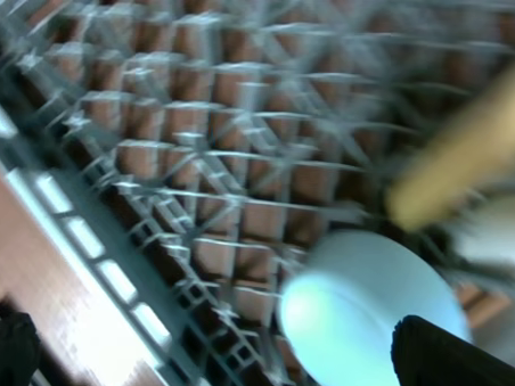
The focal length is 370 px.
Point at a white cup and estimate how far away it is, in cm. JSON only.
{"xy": [364, 285], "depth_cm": 22.1}
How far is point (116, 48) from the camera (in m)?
0.33
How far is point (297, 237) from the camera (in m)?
0.33
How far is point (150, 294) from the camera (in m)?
0.29
